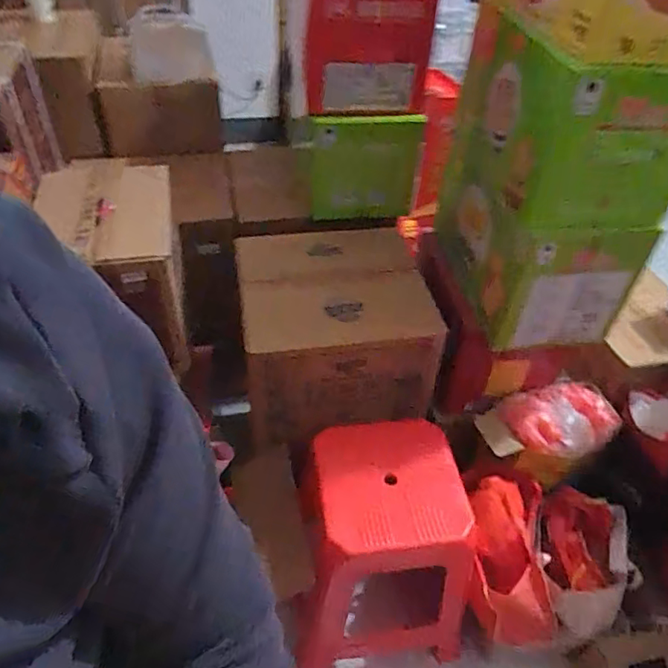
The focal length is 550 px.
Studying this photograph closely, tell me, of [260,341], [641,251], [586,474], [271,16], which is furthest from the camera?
[271,16]

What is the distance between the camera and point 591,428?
125.3 cm

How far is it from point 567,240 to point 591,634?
828 mm

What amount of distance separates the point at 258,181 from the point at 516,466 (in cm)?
89.5

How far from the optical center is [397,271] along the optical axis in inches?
46.97

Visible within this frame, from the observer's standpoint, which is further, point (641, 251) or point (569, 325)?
point (569, 325)

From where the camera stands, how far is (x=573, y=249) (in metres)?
0.932

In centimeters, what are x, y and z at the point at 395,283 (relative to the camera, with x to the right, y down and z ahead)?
(13.0, -10.6, 117.2)

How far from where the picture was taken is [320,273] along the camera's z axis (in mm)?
1170

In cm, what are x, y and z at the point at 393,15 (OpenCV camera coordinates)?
(11.1, -59.2, 102.7)

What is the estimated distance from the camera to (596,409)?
1258 millimetres

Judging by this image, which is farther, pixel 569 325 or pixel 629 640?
pixel 629 640

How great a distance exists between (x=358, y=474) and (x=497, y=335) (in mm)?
384

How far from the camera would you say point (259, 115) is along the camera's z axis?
2654 mm

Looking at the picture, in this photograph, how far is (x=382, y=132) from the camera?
1.176 meters

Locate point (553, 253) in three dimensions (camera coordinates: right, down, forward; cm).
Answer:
(37.8, -13.9, 95.3)

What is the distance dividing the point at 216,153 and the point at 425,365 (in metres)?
0.766

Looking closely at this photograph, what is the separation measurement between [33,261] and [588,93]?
810 mm

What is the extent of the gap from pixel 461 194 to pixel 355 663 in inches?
39.77

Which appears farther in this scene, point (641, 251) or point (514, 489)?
point (514, 489)

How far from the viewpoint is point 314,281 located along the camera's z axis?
115.7cm

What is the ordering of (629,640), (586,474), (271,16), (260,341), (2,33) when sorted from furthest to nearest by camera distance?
(271,16)
(2,33)
(586,474)
(629,640)
(260,341)

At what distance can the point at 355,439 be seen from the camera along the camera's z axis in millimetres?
1085
